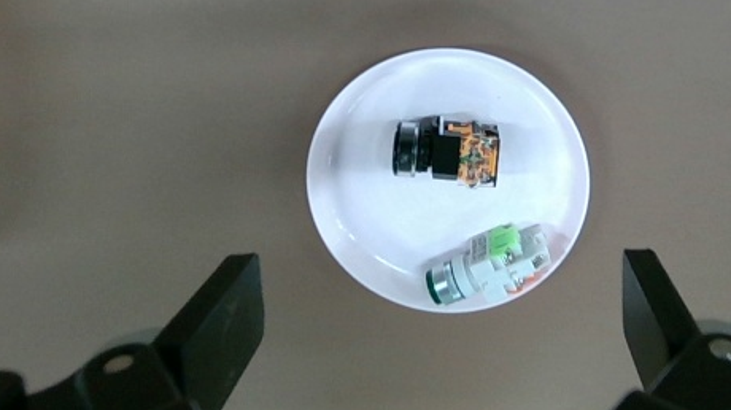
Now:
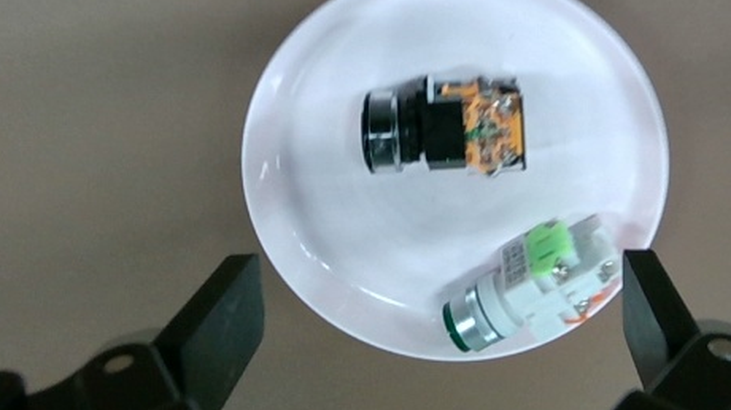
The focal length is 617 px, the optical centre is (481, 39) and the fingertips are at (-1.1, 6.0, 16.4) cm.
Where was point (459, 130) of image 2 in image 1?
[456, 155]
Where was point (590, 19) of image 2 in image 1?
[550, 94]
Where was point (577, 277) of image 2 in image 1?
[519, 262]
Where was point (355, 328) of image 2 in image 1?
[365, 280]
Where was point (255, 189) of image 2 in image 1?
[313, 176]
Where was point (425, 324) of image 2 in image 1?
[412, 284]
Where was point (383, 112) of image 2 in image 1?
[409, 136]
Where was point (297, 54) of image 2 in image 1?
[356, 90]
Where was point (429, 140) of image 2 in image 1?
[436, 159]
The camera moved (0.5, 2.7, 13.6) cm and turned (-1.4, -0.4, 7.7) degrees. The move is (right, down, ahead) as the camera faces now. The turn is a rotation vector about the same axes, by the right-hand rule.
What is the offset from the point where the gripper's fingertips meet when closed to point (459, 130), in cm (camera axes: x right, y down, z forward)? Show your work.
In image 1: (456, 155)
Lens distortion: small, but the parallax is too slight for a reliable depth
Estimated depth ≈ 24.8 cm
Right of the camera = (x − centre x) × depth / focal length = (459 − 481) × 24.8 / 617 = -0.9 cm
Down from the camera = (y − centre y) × depth / focal length = (130 − 39) × 24.8 / 617 = 3.7 cm
From the fingertips = (right, down, depth) − fingertips = (-0.9, 3.7, 24.8) − (-1.1, 6.0, 16.4) = (0.2, -2.3, 8.4) cm
Between the fingers? no
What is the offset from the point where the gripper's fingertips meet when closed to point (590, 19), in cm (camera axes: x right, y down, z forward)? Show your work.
In image 1: (550, 94)
Lens distortion: small
With the camera's turn undone = (550, 94) rotated by (1.4, 0.4, -7.7) degrees = (560, 69)
Disparity in y = 69 − 19 = 50 px
Pixels from centre = 69 − 39 = 30 px
Depth = (focal length × move down − pixels from centre × move ahead) / disparity = (617 × 2.7 − 30 × 13.6) / 50 = (1665.9 − 408) / 50 = 1257.9 / 50 = 25.2 cm
Right of the camera = (x − centre x) × depth / focal length = (590 − 481) × 25.2 / 617 = 4.5 cm
Down from the camera = (y − centre y) × depth / focal length = (19 − 39) × 25.2 / 617 = -0.8 cm
From the fingertips = (right, down, depth) − fingertips = (4.5, -0.8, 25.2) − (-1.1, 6.0, 16.4) = (5.6, -6.8, 8.8) cm
Between the fingers? no
